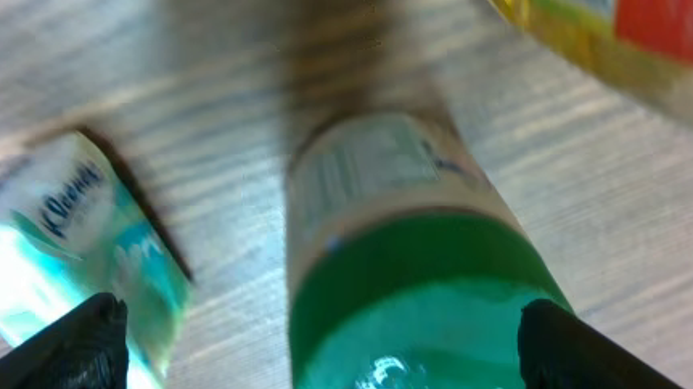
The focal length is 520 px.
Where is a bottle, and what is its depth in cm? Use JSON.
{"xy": [417, 272], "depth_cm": 10.6}
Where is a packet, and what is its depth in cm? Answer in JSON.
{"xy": [52, 240], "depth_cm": 13.0}
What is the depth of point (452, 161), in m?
0.145
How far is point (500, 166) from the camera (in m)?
0.189
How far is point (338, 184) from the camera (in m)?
0.141
